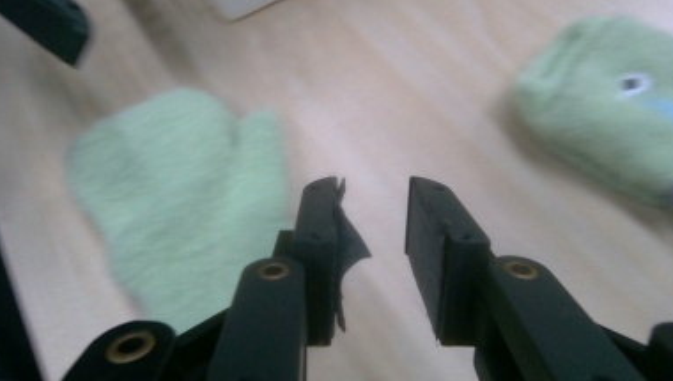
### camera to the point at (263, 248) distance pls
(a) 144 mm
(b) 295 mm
(a) 144 mm

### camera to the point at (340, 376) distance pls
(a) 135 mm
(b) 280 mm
(a) 135 mm

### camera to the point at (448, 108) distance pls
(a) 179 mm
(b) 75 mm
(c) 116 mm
(a) 179 mm

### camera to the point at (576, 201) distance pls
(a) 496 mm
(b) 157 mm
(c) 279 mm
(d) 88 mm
(b) 157 mm

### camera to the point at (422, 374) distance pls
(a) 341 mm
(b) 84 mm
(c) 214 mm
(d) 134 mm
(d) 134 mm

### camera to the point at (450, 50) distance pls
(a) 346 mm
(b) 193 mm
(b) 193 mm

